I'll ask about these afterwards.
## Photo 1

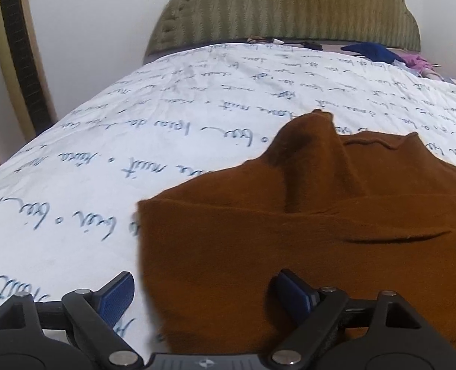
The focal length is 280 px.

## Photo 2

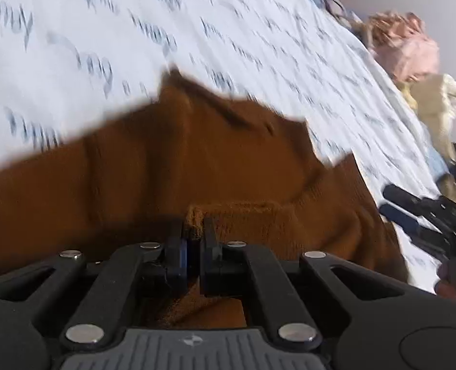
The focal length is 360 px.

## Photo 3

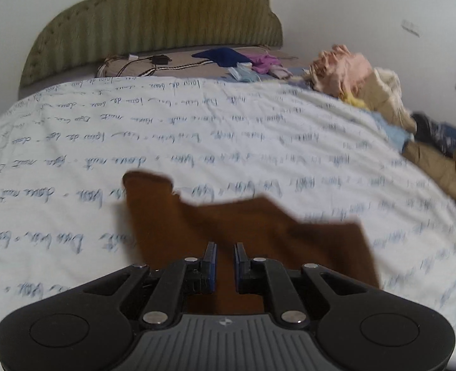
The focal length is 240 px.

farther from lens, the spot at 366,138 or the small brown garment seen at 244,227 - The spot at 366,138
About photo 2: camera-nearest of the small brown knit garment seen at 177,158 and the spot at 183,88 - The small brown knit garment seen at 177,158
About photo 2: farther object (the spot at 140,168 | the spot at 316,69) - The spot at 316,69
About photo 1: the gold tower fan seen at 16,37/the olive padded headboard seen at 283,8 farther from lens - The olive padded headboard
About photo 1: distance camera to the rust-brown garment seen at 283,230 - 17 cm
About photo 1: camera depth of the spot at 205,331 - 12 cm
